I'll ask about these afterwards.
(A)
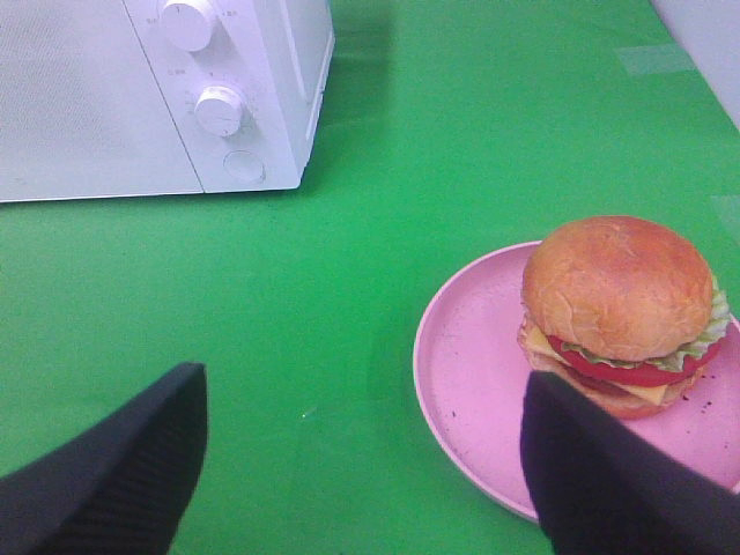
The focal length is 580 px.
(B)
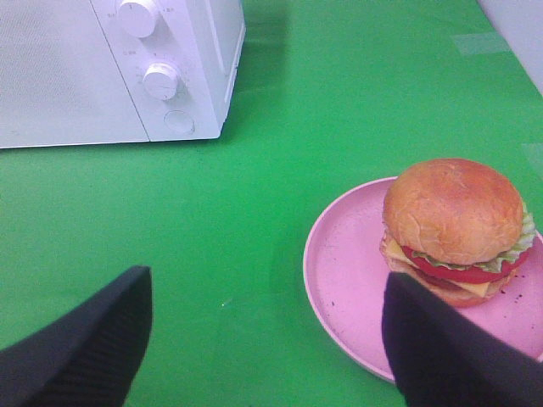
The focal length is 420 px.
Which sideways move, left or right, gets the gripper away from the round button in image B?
Right.

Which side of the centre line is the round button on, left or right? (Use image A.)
Left.

